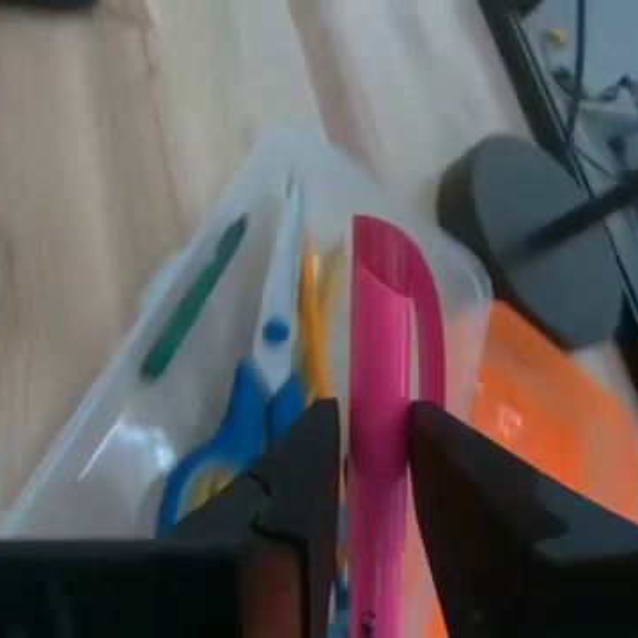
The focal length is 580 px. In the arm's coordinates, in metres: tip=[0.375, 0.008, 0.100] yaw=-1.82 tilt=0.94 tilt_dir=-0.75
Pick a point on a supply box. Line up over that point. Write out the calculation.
Supply box: at (286, 357)
Going straight down, the gripper lands at: (377, 420)
Gap right in the image ≈ 0.036 m (measured parallel to the ground, though from here the point appears left of the landing spot)
Gap up in the image ≈ 0.050 m
Image right, in the arm's axes = (cos(yaw), sin(yaw)) = (cos(-1.82), sin(-1.82)) = (-0.247, -0.969)
Image up, in the arm's axes = (-sin(yaw), cos(yaw)) = (0.969, -0.247)
Move = gap right · image right + gap up · image up = 0.036 · (-0.247, -0.969) + 0.050 · (0.969, -0.247) = (0.040, -0.047) m
Goal = tip + move = (0.375, 0.008) + (0.040, -0.047) = (0.415, -0.039) m
Distance to move = √(0.040² + (-0.047)²) = 0.062 m
Lined up before moving (within 0.02 m)? 0.062 ≥ 0.02, so no
